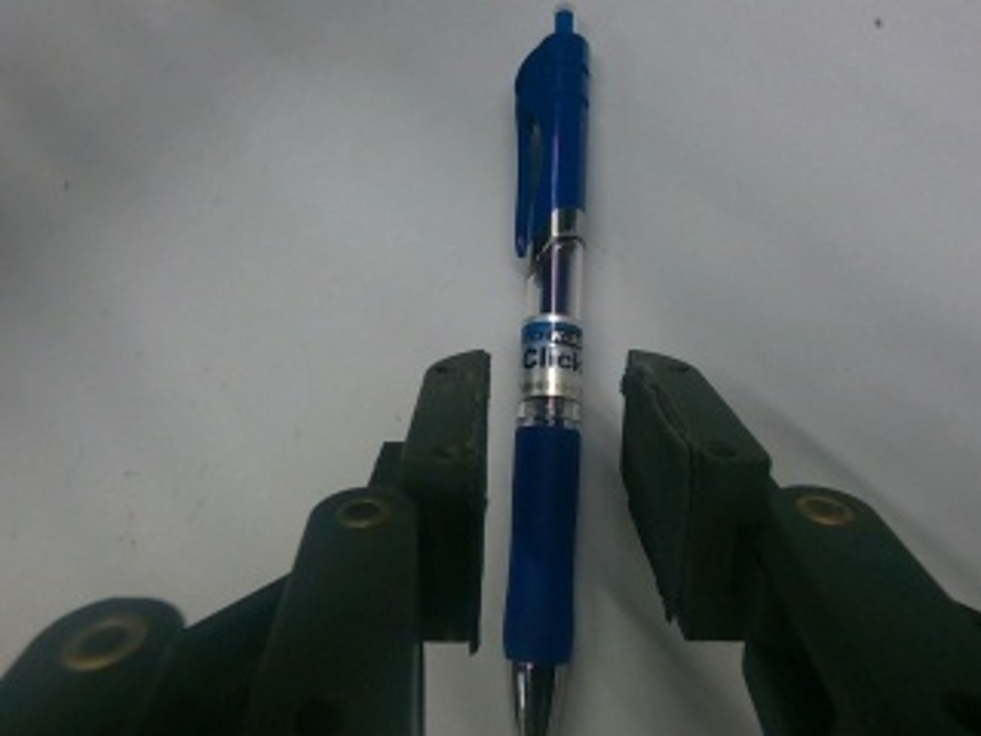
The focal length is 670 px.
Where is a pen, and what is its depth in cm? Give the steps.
Pixel: (550, 84)
Opposite edges: (522, 372), (580, 373)
Span in the image = √((580 − 522)² + (373 − 372)²) = 58 px
Real span ≈ 1.1 cm
Distance from the camera = focal length × real span ÷ span in the image = 670 × 1.1 ÷ 58 = 12.7 cm
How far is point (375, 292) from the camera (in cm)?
14.6
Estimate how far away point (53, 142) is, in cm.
18.8
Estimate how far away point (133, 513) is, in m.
0.146
